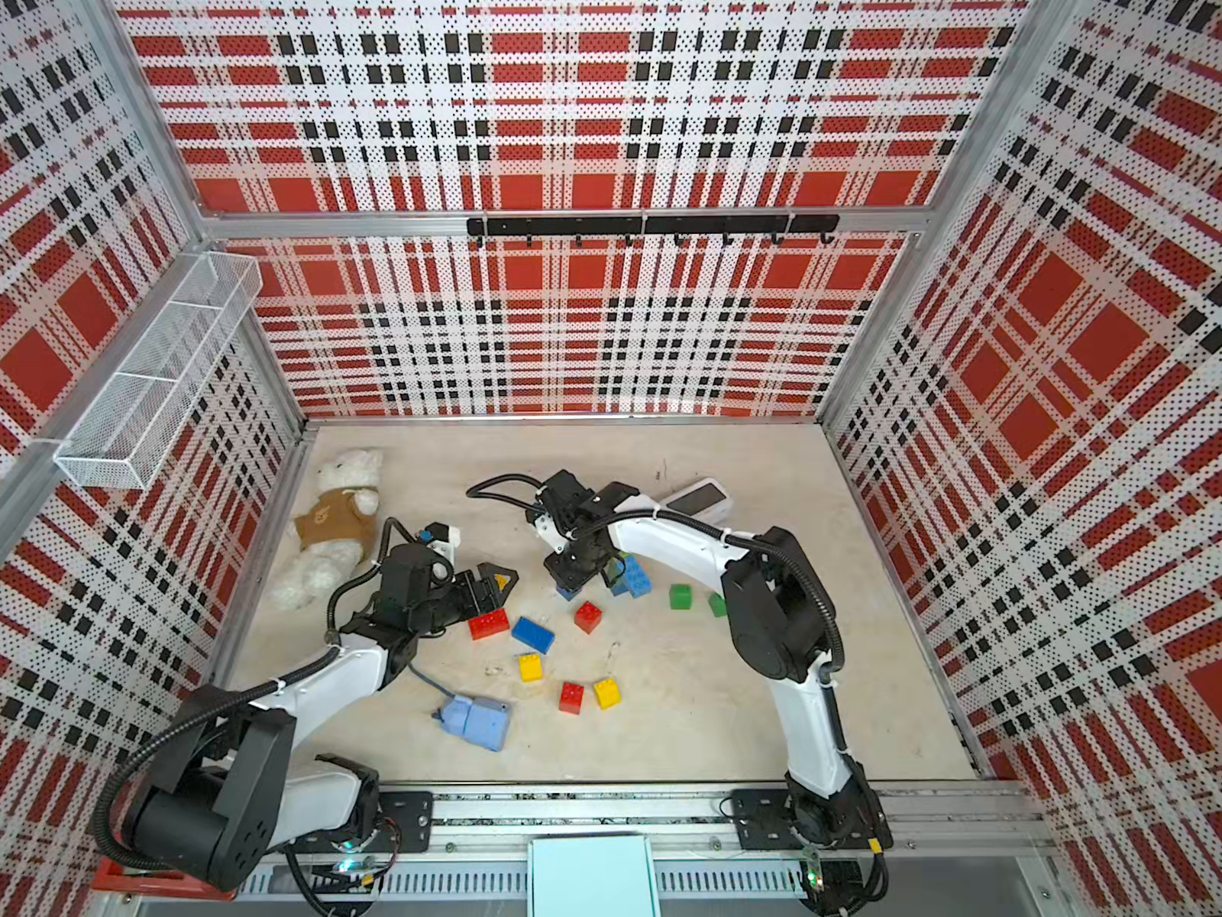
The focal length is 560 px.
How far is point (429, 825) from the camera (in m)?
0.743
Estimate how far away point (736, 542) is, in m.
0.564
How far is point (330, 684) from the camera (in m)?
0.535
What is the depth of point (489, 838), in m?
0.741
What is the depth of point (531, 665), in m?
0.868
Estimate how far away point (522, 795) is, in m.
0.778
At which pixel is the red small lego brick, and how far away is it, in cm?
(587, 616), 90.2 cm
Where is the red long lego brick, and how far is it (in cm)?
(485, 625), 91.3 cm
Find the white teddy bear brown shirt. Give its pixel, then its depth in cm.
(333, 539), 93.4 cm
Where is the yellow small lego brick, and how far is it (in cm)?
(608, 692), 84.5 cm
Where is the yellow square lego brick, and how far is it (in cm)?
(530, 665), 86.8 cm
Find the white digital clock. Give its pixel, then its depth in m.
(712, 504), 1.025 m
